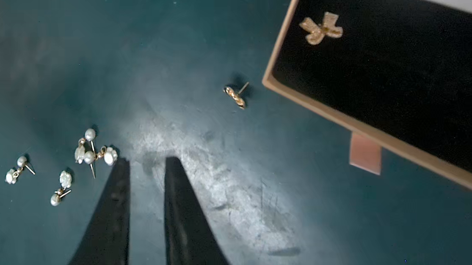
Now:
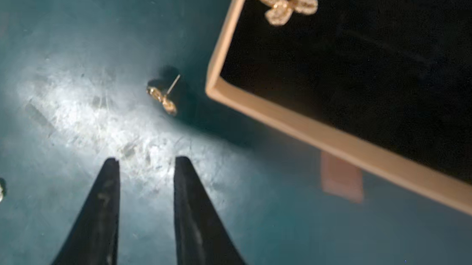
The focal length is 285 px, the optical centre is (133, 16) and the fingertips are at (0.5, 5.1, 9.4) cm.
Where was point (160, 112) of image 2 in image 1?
[233, 106]
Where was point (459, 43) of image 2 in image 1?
[458, 65]
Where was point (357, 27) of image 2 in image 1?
[374, 49]
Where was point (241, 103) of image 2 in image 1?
[286, 92]
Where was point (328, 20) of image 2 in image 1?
[351, 43]
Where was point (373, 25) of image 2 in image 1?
[386, 48]
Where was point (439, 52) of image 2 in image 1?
[442, 70]
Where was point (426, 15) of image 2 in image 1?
[428, 43]
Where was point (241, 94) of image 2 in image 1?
[287, 88]
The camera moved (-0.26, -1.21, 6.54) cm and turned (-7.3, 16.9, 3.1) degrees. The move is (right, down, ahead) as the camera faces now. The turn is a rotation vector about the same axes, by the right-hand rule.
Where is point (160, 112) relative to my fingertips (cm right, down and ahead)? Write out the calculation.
In image 1: (233, 106)
Lens distortion: small
Without the rotation = (233, 106) rotated by (7.3, -16.9, -3.1) degrees = (147, 60)
Shift in y = 60 - 112 = -52 px
Pixels from centre = 60 - 16 = 44 px
Depth = (focal length * move down - pixels from centre * move ahead) / shift = (285 * (-1.21) - 44 * 6.54) / (-52) = (-344.85 - 287.76) / (-52) = -632.61 / (-52) = 12.2 cm
Right of the camera ~ 1.2 cm
Down from the camera ~ 3.8 cm
From the fingertips = (right, down, depth) - fingertips = (1.2, 3.8, 12.2) - (0.5, 5.1, 9.4) = (0.7, -1.3, 2.8) cm
Between the fingers? no
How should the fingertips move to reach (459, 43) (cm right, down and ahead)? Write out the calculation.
In image 1: (458, 65)
Lens distortion: small
Without the rotation = (458, 65) rotated by (7.3, -16.9, -3.1) degrees = (309, 10)
Shift in x = 309 - 459 = -150 px
Pixels from centre = 309 - 133 = 176 px
Depth = (focal length * move right - pixels from centre * move ahead) / shift = (285 * (-0.26) - 176 * 6.54) / (-150) = (-74.1 - 1151.04) / (-150) = -1225.14 / (-150) = 8.2 cm
Right of the camera = (x - centre x) * depth / focal length = (459 - 133) * 8.2 / 285 = 9.4 cm
Down from the camera = (y - centre y) * depth / focal length = (43 - 16) * 8.2 / 285 = 0.8 cm
From the fingertips = (right, down, depth) - fingertips = (9.4, 0.8, 8.2) - (0.5, 5.1, 9.4) = (8.9, -4.3, -1.2) cm
Between the fingers? no
